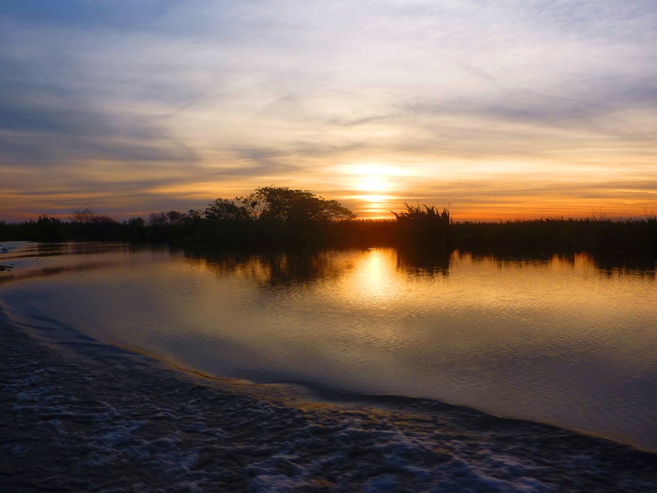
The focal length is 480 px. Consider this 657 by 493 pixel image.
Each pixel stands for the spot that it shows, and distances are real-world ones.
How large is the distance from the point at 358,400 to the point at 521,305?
4193mm

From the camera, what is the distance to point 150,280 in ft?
34.3

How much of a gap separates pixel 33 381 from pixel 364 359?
295 cm

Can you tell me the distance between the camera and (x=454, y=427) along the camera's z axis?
3.12 m

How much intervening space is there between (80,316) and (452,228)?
19.1 metres

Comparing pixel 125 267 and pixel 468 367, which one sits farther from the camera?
pixel 125 267

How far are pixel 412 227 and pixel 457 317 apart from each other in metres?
17.1

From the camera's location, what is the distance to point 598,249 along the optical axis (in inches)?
744

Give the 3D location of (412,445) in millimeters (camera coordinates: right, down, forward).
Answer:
(517, 1217, 2908)

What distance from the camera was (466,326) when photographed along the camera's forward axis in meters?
5.73

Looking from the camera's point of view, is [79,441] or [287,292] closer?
[79,441]

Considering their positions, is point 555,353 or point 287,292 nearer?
point 555,353

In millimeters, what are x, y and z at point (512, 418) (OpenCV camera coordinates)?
(1239, 1159, 3205)

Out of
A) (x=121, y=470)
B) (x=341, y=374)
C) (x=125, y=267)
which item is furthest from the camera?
(x=125, y=267)

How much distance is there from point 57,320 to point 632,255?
1714cm

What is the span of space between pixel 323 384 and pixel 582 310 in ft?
14.4

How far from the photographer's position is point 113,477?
2.64 m

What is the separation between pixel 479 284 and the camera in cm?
896

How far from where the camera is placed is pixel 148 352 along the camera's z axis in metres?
4.97

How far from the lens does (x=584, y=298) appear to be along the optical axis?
743 cm

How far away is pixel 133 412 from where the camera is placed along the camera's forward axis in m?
3.46

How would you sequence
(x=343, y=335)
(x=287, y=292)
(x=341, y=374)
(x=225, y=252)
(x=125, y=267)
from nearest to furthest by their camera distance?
(x=341, y=374) < (x=343, y=335) < (x=287, y=292) < (x=125, y=267) < (x=225, y=252)

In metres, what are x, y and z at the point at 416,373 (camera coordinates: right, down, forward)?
(0.77, 1.11, 4.16)
